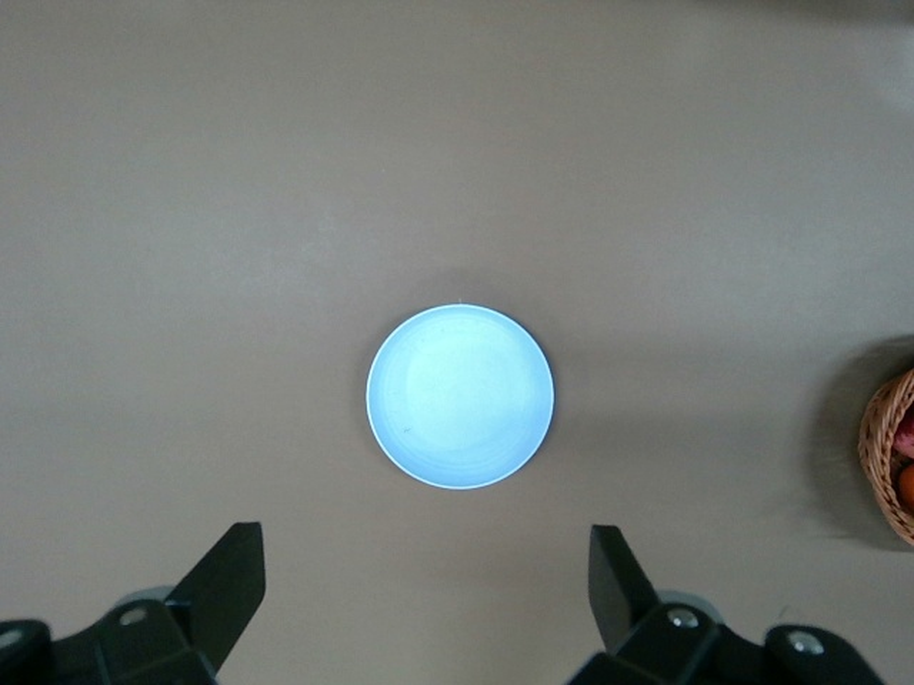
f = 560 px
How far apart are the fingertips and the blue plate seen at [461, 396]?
44.7 cm
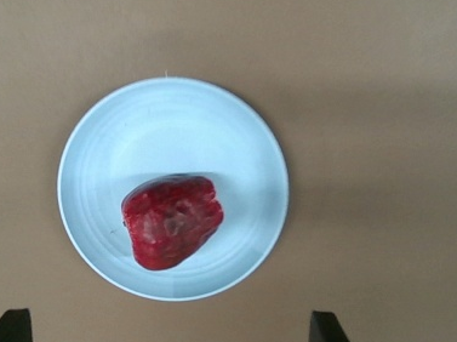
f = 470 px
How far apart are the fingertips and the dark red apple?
20.8 cm
